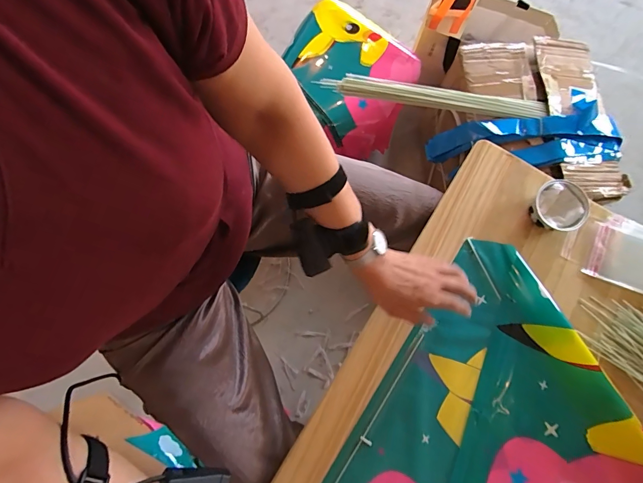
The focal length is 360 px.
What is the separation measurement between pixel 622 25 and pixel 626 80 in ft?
0.747

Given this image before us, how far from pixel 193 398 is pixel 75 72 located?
1.504 feet

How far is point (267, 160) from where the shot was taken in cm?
38.2

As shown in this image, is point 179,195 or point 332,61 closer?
point 179,195

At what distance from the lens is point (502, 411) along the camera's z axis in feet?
1.700

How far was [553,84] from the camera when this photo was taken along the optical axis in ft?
2.885

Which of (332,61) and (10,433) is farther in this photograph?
(332,61)

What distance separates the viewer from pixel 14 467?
296mm

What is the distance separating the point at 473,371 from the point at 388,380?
5.03 inches

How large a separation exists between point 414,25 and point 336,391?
1.352 meters

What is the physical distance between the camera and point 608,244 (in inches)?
22.72

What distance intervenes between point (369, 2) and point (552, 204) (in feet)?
3.846

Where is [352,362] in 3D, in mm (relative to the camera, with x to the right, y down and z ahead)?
(46, 182, 535)

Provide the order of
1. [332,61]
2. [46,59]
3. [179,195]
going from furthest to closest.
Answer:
[332,61], [179,195], [46,59]

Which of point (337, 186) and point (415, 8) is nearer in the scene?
point (337, 186)

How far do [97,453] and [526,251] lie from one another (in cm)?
63.1

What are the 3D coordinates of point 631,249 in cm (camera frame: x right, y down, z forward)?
(49.9, 1.2, 57.3)

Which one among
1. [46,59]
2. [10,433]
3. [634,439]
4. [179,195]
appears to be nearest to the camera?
[46,59]

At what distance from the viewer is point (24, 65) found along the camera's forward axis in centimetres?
13.6

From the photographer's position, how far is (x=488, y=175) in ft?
1.967

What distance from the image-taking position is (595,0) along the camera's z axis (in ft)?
4.664

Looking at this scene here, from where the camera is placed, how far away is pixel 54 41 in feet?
0.464

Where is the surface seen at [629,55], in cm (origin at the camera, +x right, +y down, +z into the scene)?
(117.2, -70.6, 135.5)
